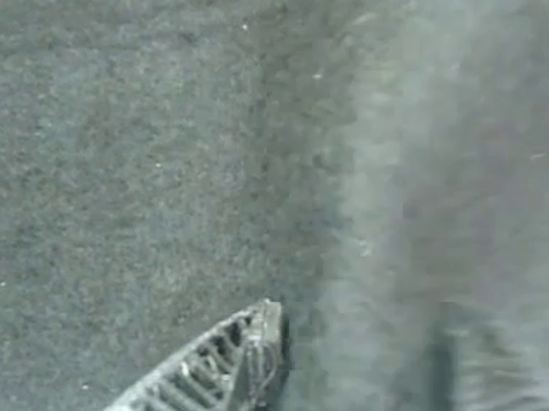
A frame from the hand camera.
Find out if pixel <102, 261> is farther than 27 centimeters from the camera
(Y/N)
N

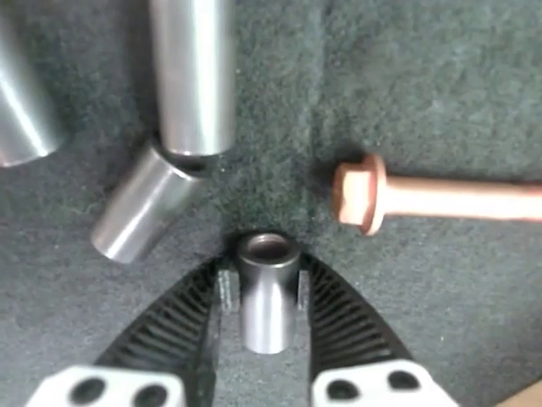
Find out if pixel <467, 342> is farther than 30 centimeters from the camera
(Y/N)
N

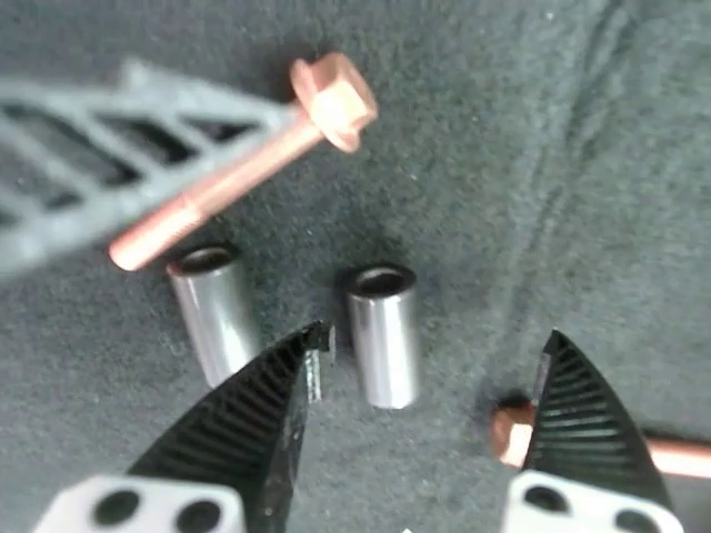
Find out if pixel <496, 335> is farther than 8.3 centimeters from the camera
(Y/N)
Y

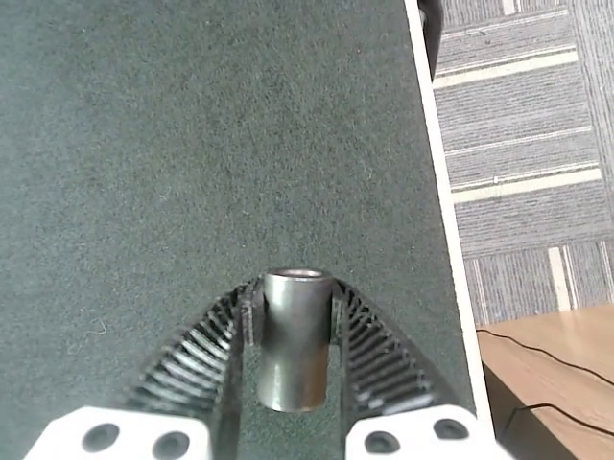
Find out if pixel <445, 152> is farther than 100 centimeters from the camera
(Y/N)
N

